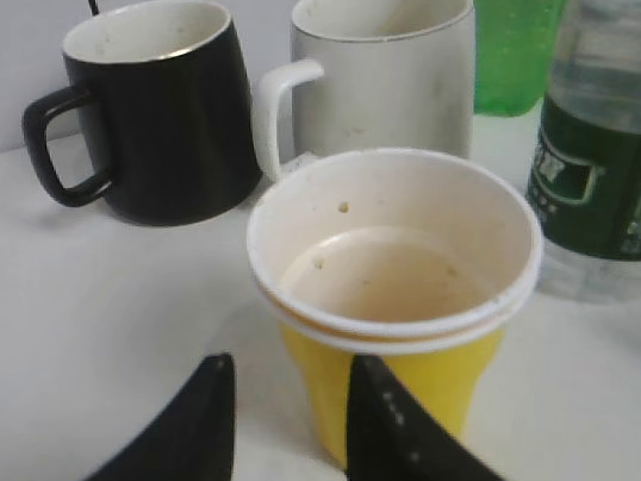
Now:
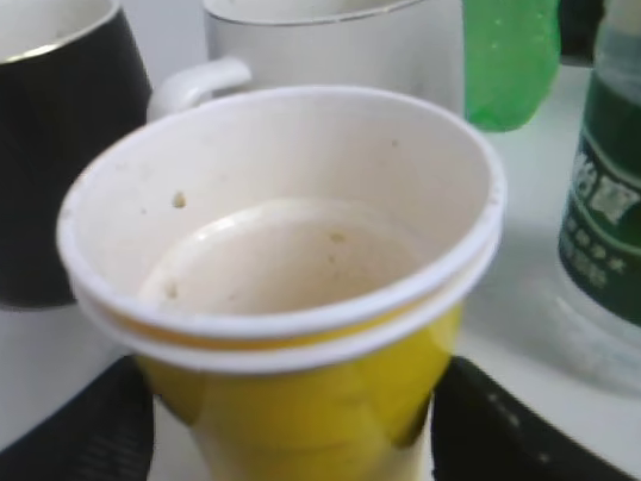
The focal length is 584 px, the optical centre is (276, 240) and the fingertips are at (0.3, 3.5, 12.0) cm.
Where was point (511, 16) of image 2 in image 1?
[519, 28]
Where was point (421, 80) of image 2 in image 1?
[440, 83]
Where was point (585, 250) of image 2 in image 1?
[536, 200]
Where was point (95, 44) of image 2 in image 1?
[215, 46]
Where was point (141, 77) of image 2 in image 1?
[241, 68]
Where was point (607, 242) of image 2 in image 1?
[547, 194]
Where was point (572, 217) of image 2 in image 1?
[531, 180]
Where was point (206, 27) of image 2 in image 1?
[291, 36]
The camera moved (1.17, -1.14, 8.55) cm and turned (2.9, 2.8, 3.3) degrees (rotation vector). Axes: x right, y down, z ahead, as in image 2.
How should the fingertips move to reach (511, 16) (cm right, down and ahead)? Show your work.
Same point in image 1: (519, 28)
Lens distortion: small
With the camera's turn undone = (519, 28) rotated by (-2.9, -2.8, -3.3) degrees = (471, 52)
Parallax in x = 471 - 511 = -40 px
Pixels from centre = 471 - 276 = 195 px
Depth = (focal length * move right - pixels from centre * move ahead) / parallax = (584 * 1.17 - 195 * 8.55) / (-40) = (683.28 - 1667.25) / (-40) = -983.97 / (-40) = 24.6 cm
Right of the camera ≈ 9.8 cm
Down from the camera ≈ -9.4 cm
From the fingertips = (right, down, depth) - fingertips = (9.8, -9.4, 24.6) - (0.3, 3.5, 12.0) = (9.5, -12.9, 12.6) cm
Would closing now pinch that exact spot? no
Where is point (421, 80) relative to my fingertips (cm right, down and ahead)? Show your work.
Same point in image 1: (440, 83)
Lens distortion: small
With the camera's turn undone = (440, 83) rotated by (-2.9, -2.8, -3.3) degrees = (400, 108)
Parallax in y = 108 - 80 = 28 px
Pixels from centre = 108 - 240 = -132 px
Depth = (focal length * move down - pixels from centre * move ahead) / parallax = (584 * (-1.14) - (-132) * 8.55) / 28 = (-665.76 - (-1128.6)) / 28 = 462.84 / 28 = 16.5 cm
Right of the camera = (x - centre x) * depth / focal length = (421 - 276) * 16.5 / 584 = 4.1 cm
Down from the camera = (y - centre y) * depth / focal length = (80 - 240) * 16.5 / 584 = -4.5 cm
From the fingertips = (right, down, depth) - fingertips = (4.1, -4.5, 16.5) - (0.3, 3.5, 12.0) = (3.8, -8.0, 4.5) cm
Would closing now pinch that exact spot? no
